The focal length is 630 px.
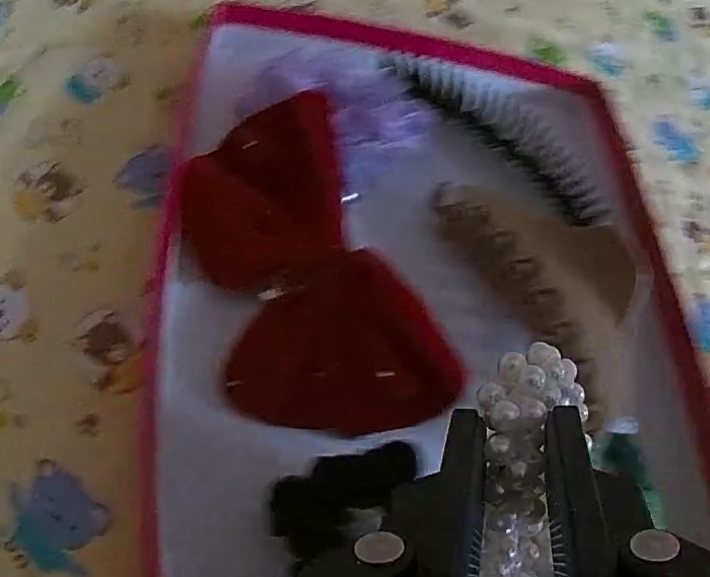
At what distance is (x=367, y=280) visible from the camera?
238 millimetres

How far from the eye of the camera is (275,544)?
193 mm

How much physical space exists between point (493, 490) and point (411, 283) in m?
0.152

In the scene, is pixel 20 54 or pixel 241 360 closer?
pixel 241 360

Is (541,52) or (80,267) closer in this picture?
(80,267)

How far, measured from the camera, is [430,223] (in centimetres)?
27.7

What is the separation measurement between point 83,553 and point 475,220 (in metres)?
0.204

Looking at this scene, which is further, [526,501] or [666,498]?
[666,498]

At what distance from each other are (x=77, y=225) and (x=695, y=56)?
0.419m

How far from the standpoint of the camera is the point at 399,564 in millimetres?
73

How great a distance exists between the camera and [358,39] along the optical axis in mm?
302

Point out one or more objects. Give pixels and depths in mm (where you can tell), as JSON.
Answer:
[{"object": "black scrunchie", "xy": [334, 489], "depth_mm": 192}, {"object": "black headband", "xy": [506, 134], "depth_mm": 300}, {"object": "tan comb clip", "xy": [537, 266], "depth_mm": 247}, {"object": "red bow", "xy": [313, 296], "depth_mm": 235}, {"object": "red-rimmed box", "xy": [165, 306], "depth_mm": 226}, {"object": "white pearl bracelet", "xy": [528, 387]}]

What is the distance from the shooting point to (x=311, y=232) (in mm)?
242

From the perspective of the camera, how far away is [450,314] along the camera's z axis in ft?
0.845

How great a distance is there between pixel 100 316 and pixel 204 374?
46 mm

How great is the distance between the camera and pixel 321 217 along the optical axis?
0.244 m

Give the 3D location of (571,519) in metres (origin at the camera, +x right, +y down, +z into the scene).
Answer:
(0.029, 0.033, 0.079)

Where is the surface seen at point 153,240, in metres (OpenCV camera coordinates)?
(-0.082, -0.018, 0.243)
